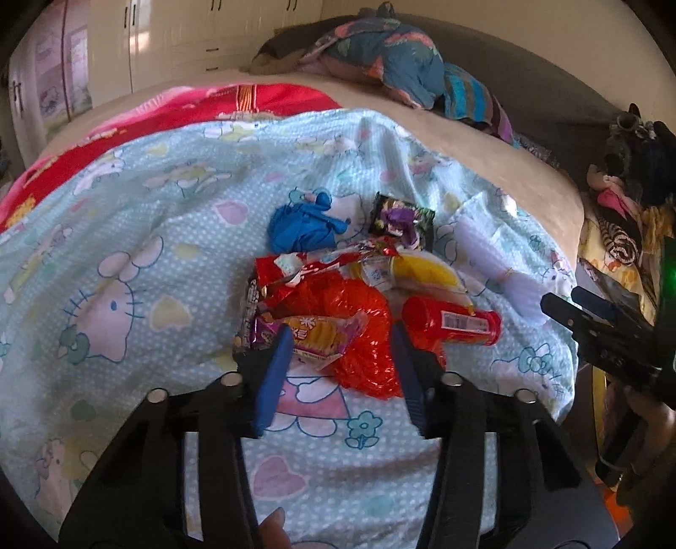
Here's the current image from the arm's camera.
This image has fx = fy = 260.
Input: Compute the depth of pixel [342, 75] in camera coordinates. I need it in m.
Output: about 1.079 meters
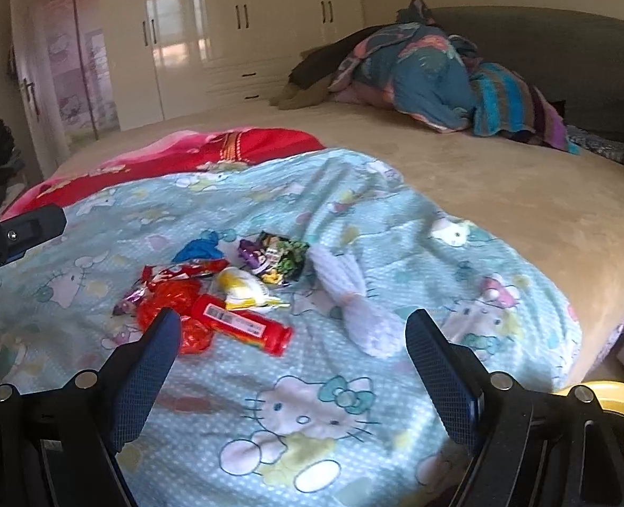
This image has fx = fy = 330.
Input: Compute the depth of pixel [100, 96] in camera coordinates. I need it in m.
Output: about 2.652 meters
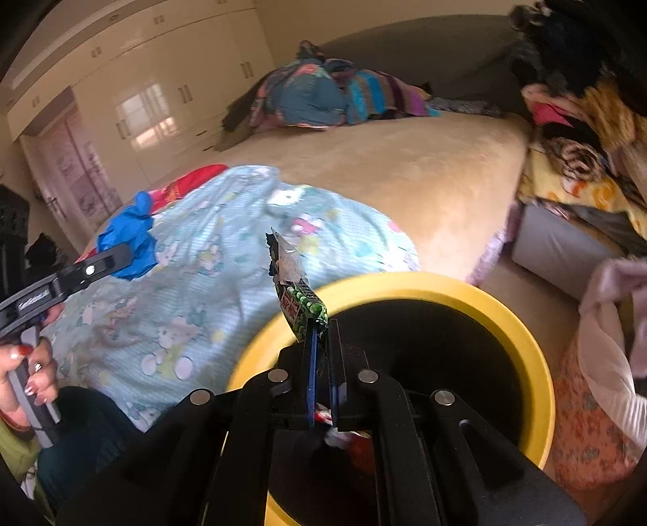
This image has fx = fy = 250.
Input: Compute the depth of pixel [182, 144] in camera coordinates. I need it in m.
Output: about 2.256 meters
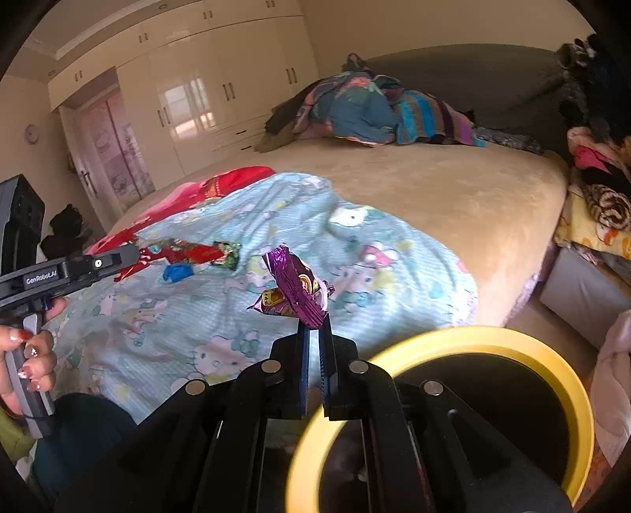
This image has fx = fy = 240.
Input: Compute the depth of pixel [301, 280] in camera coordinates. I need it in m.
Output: about 0.113 meters
